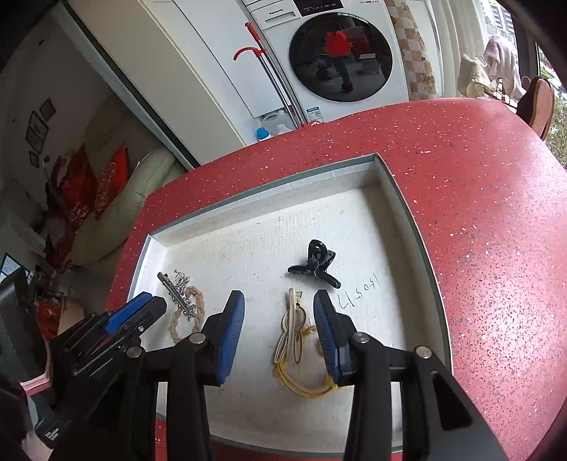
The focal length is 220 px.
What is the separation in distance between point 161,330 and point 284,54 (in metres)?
1.092

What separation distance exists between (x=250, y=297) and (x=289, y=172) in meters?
0.154

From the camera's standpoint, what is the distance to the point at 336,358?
71 millimetres

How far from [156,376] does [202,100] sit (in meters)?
0.920

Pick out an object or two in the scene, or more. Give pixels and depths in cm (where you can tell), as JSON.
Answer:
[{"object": "red table", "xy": [478, 213]}, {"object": "tray wall", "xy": [404, 199]}, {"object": "braided ring", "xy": [198, 301]}, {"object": "beige clip", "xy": [292, 319], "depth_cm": 14.9}, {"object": "yellow hair tie", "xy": [300, 389]}, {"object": "silver hair clip", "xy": [177, 294], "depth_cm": 20.6}]

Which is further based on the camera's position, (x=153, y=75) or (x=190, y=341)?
(x=153, y=75)

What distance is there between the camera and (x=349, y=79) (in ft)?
2.614

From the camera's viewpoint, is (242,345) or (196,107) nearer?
(242,345)

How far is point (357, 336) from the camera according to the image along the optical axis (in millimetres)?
78

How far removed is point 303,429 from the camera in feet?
0.353

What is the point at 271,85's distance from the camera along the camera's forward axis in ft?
2.946

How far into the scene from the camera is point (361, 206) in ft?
0.598

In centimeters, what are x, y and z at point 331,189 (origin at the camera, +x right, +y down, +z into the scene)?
(5.1, -5.0, 19.8)

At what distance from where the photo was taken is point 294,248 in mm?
190

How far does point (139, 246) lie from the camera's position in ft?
1.122

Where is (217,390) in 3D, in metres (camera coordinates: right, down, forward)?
(-0.050, 0.124, 0.146)

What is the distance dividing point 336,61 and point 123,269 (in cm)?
112.0

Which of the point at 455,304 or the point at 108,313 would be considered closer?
the point at 455,304
